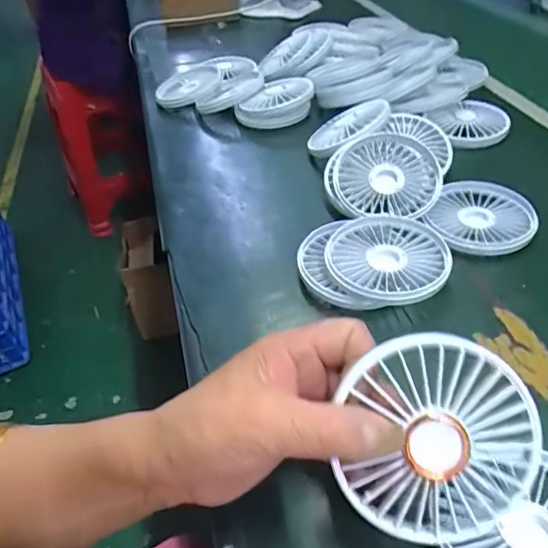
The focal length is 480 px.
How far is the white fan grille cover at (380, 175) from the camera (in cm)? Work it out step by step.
Opposite edges: (331, 175), (442, 175)
Physical size ≈ 9.8 cm
Size in pixels = 442 − 331 = 111 px
Distance = focal length × physical size / size in pixels = 480 × 9.8 / 111 = 42.4 cm
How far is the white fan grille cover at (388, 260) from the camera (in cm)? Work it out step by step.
Opposite edges: (324, 258), (452, 258)
Physical size ≈ 9.6 cm
Size in pixels = 452 − 324 = 128 px
Distance = focal length × physical size / size in pixels = 480 × 9.6 / 128 = 36.0 cm
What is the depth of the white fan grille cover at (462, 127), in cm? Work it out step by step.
Opposite edges: (424, 114), (510, 126)
Physical size ≈ 9.5 cm
Size in pixels = √((510 − 424)² + (126 − 114)²) = 87 px
Distance = focal length × physical size / size in pixels = 480 × 9.5 / 87 = 52.4 cm
